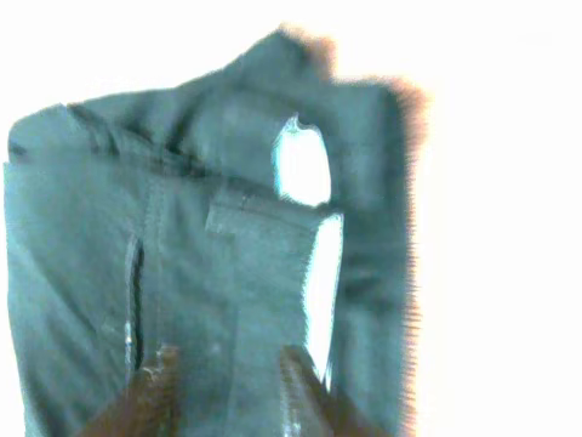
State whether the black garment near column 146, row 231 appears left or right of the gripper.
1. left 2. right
1
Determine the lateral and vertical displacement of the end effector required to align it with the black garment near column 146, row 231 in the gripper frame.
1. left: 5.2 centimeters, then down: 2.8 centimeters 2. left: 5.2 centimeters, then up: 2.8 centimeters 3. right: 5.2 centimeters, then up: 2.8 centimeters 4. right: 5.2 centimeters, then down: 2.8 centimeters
1
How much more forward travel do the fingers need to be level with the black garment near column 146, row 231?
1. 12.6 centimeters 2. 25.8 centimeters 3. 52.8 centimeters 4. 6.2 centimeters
1
